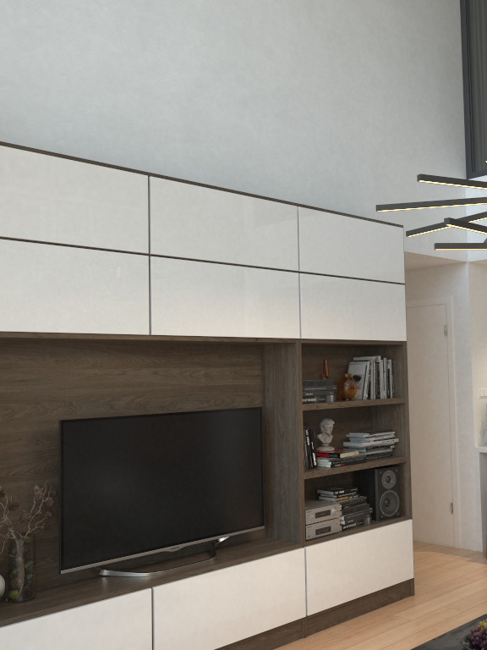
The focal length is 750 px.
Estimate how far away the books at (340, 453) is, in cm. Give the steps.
Edge pixels: (316, 452), (359, 454)
Actual size: about 27.4 cm
Apparent size = sqrt((359 - 316)^2 + (454 - 452)^2) = 43 px
Depth = focal length * actual size / apparent size = 750 * 27.4 / 43 = 477.9 cm
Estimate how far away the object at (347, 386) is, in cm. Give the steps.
Edge pixels: (346, 373), (346, 400)
Actual size: about 17.3 cm
Apparent size = 400 - 373 = 27 px
Depth = focal length * actual size / apparent size = 750 * 17.3 / 27 = 480.6 cm
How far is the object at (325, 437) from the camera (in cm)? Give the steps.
Edge pixels: (326, 418), (325, 451)
Actual size: about 21.3 cm
Apparent size = sqrt((326 - 325)^2 + (451 - 418)^2) = 33 px
Depth = focal length * actual size / apparent size = 750 * 21.3 / 33 = 484.1 cm
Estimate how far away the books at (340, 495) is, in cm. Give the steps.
Edge pixels: (319, 495), (357, 492)
Actual size: about 24.5 cm
Apparent size = sqrt((357 - 319)^2 + (495 - 492)^2) = 38 px
Depth = focal length * actual size / apparent size = 750 * 24.5 / 38 = 483.6 cm
